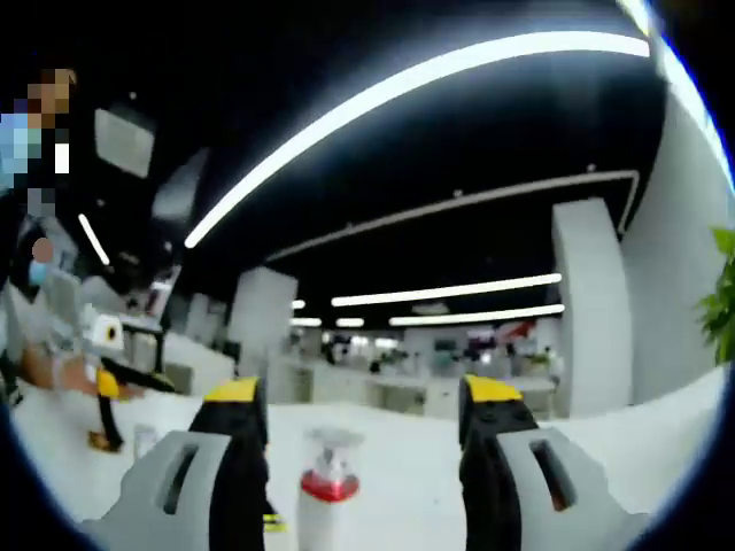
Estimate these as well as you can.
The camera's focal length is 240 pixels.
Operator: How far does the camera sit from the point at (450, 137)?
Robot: That's 1.91 m.
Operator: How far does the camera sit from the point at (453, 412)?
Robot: That's 1.89 m.
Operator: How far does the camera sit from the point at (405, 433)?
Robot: That's 0.62 m.
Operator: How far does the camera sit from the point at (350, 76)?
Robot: That's 1.47 m.
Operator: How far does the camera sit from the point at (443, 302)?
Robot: That's 5.17 m.
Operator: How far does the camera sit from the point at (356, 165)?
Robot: That's 2.49 m.
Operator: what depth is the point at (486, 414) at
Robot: Somewhere near 0.07 m.
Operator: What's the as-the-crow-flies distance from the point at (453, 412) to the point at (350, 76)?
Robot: ~3.03 m
